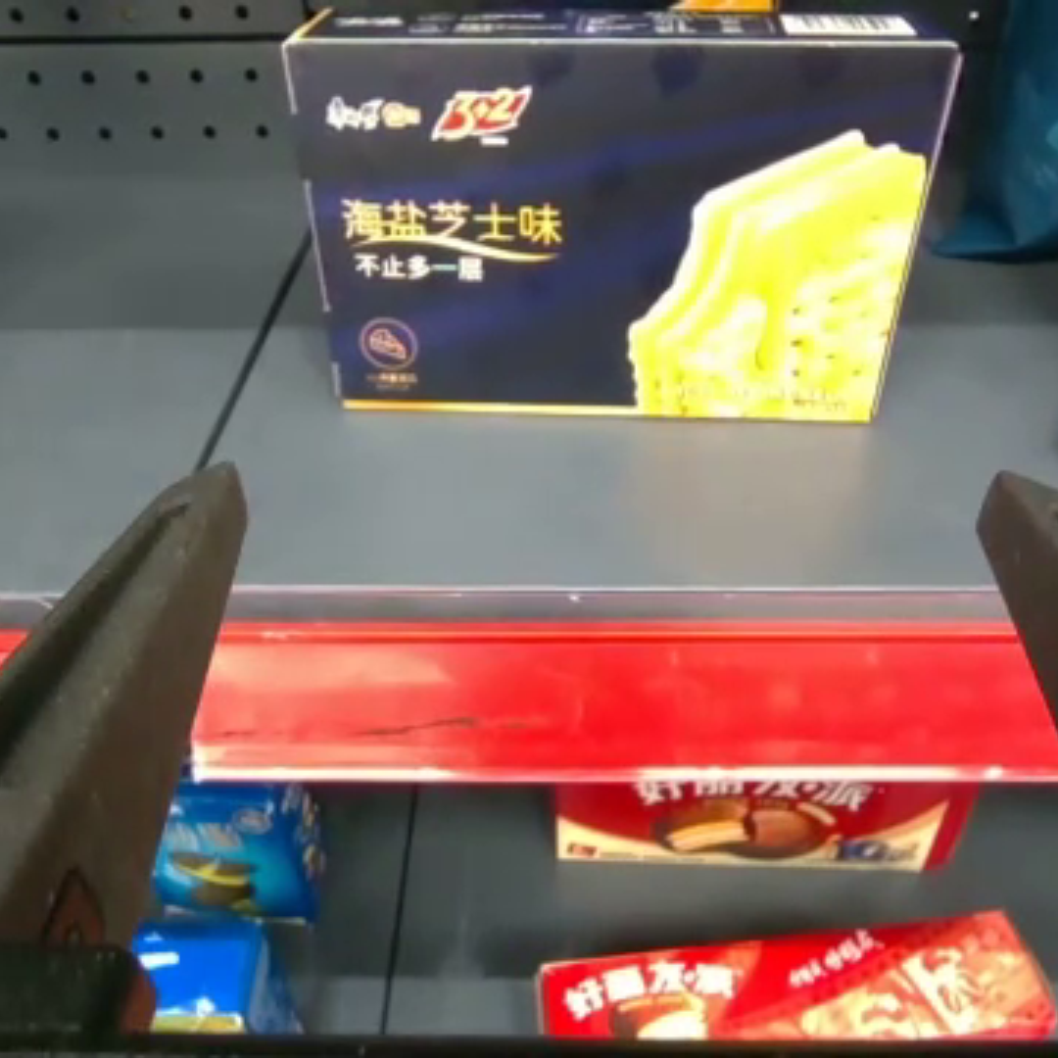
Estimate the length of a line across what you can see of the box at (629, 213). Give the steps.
Real size ≈ 18.1 cm
Endpoints: (309, 208), (918, 219)
Size in pixels = √((918 - 309)² + (219 - 208)²) = 609 px
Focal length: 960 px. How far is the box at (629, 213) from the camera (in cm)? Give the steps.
Depth = focal length × real size / size in pixels = 960 × 18.1 / 609 = 28.5 cm
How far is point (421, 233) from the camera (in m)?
0.283
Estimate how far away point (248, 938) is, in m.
0.488
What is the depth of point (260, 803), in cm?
54.8
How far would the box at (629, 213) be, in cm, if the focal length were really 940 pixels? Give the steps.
Depth = focal length × real size / size in pixels = 940 × 18.1 / 609 = 27.9 cm
